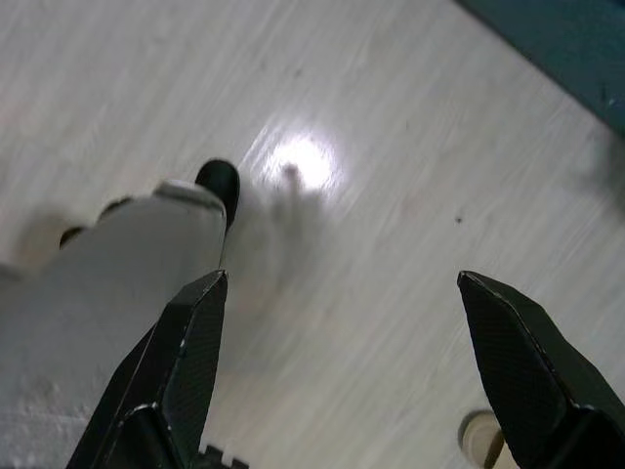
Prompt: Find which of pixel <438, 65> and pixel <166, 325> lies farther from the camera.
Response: pixel <438, 65>

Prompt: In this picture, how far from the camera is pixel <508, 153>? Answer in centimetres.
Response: 66.3 centimeters

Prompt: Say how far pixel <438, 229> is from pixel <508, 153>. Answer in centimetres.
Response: 17.0 centimeters

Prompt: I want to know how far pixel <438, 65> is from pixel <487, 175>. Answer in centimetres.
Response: 19.7 centimeters

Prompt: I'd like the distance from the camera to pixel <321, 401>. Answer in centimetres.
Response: 70.3 centimeters

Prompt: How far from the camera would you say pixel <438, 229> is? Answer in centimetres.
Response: 67.5 centimeters

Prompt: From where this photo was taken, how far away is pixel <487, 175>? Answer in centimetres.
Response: 66.6 centimeters

